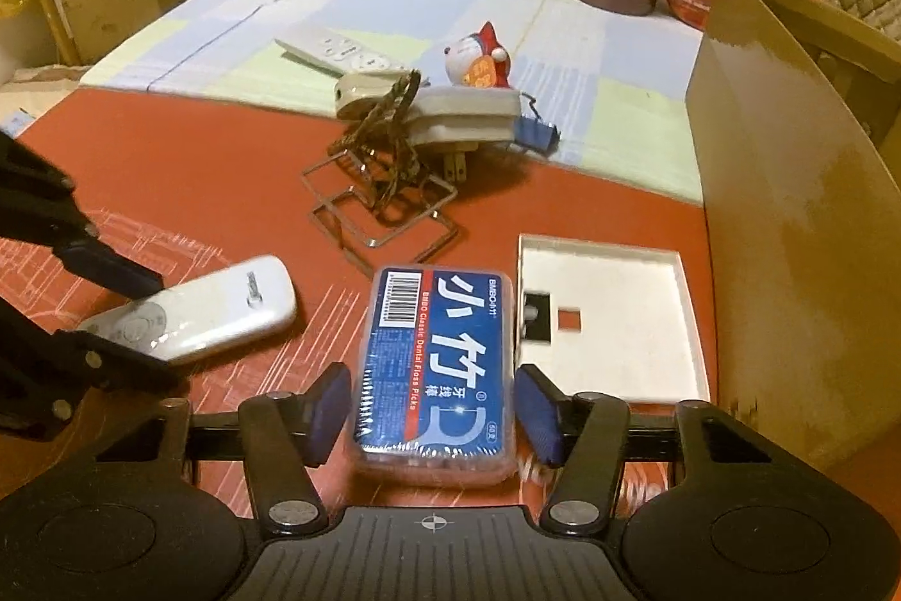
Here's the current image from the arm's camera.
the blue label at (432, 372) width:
4 centimeters
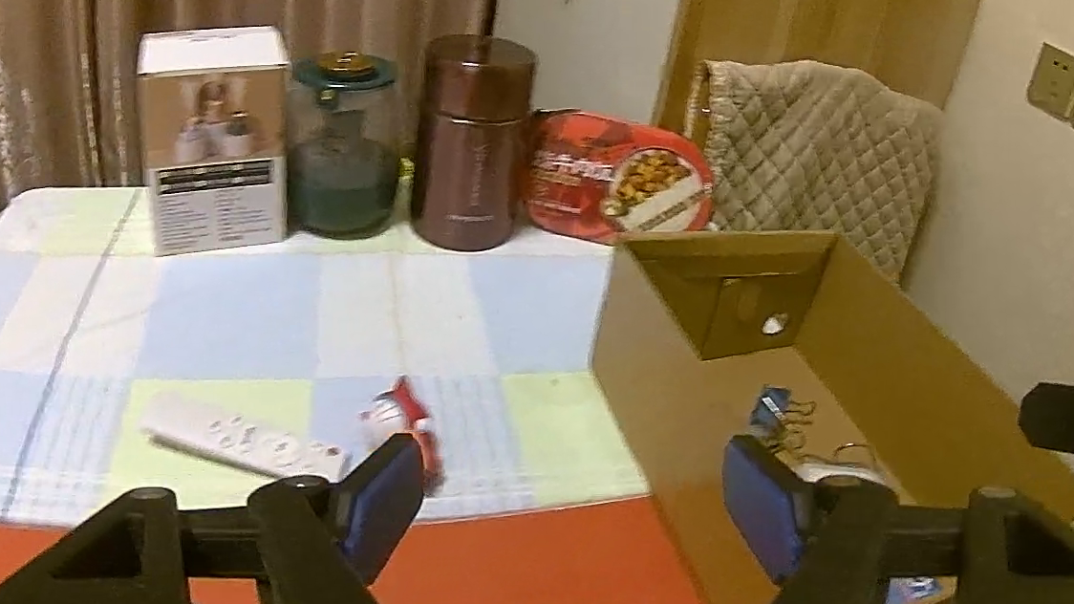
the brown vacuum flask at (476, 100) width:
10 centimeters
